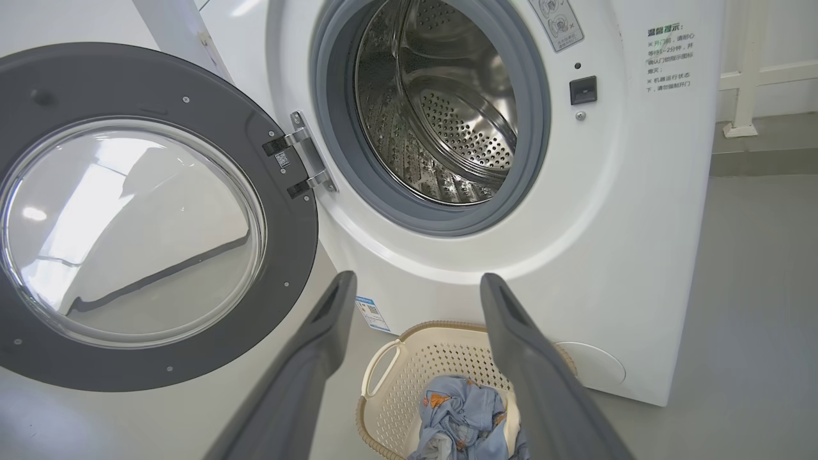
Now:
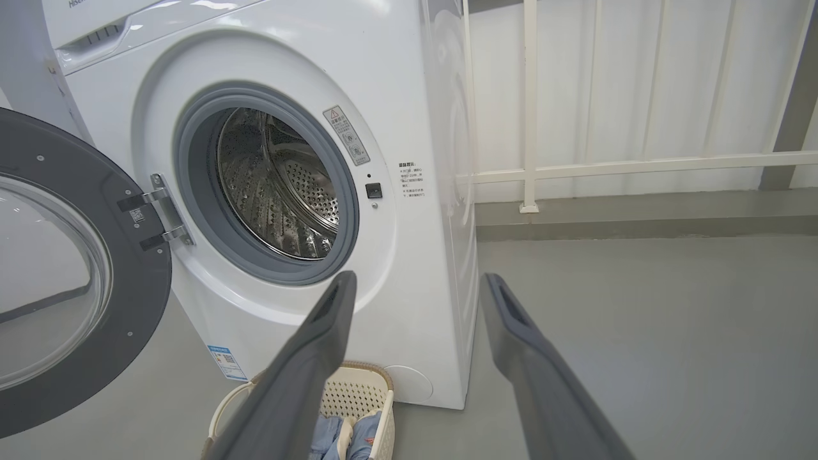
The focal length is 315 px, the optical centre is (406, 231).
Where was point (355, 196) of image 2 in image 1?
[548, 104]
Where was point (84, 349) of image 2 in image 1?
[249, 297]
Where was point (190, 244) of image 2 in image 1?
[334, 190]
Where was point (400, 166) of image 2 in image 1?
[650, 35]
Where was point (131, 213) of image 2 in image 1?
[277, 157]
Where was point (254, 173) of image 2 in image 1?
[388, 109]
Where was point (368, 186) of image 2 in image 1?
[574, 85]
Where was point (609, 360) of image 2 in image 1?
out of view
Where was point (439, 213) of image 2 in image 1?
[716, 113]
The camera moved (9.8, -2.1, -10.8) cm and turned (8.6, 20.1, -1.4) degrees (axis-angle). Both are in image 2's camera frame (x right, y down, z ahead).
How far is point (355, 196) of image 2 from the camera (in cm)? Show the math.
Same point in image 1: (548, 104)
Lens distortion: small
Corrected for the turn = (548, 104) rotated by (-8.6, -20.1, 1.4) degrees = (428, 167)
Shift in x = 428 - 355 = 73 px
Pixels from centre = 428 - 406 = 22 px
Depth = (focal length * move right - pixels from centre * move ahead) / shift = (315 * 9.8 - 22 * (-10.8)) / 73 = (3087 - (-237.6)) / 73 = 3324.6 / 73 = 45.5 cm
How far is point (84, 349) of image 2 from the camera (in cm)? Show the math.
Same point in image 1: (249, 297)
Lens distortion: too large to triangulate
Estimated depth: about 46.1 cm
